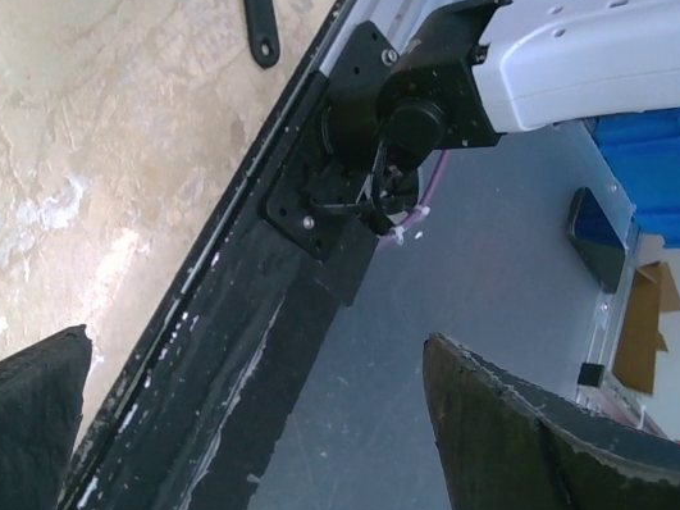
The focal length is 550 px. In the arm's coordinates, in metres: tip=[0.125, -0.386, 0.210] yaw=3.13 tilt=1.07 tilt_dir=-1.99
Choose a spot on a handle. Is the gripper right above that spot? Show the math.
Handle: pixel (264, 46)
Spot straight below the gripper: (59, 322)
Gap right in the image ≈ 0.129 m
Gap up in the image ≈ 0.195 m
Image right, in the arm's axes = (cos(yaw), sin(yaw)) = (cos(3.13), sin(3.13)) = (-1.000, 0.012)
Image up, in the arm's axes = (-sin(yaw), cos(yaw)) = (-0.012, -1.000)
Move = gap right × image right + gap up × image up = 0.129 × (-1.000, 0.012) + 0.195 × (-0.012, -1.000) = (-0.131, -0.193) m
Goal = tip + move = (0.125, -0.386) + (-0.131, -0.193) = (-0.006, -0.579) m
Length of the move = √((-0.131)² + (-0.193)²) = 0.233 m
Lined up (within 0.02 m)? 0.233 ≥ 0.02, so no
